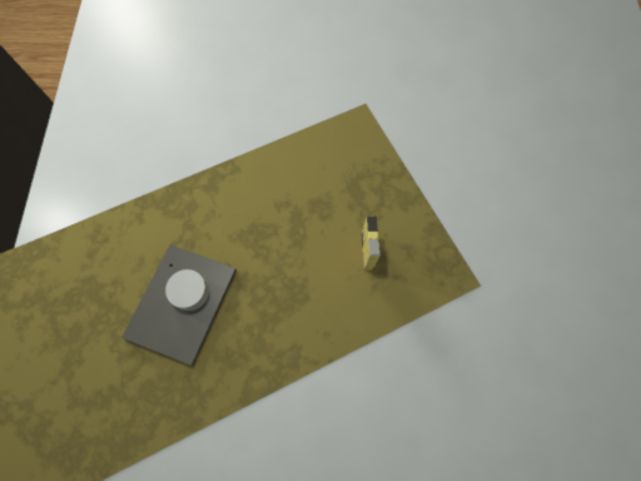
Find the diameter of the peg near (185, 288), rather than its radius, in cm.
5
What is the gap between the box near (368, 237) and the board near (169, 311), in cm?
17
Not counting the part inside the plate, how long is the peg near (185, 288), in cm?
2
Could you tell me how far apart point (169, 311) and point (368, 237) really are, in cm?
26
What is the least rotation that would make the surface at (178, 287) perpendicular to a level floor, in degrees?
90
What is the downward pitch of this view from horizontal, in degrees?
70
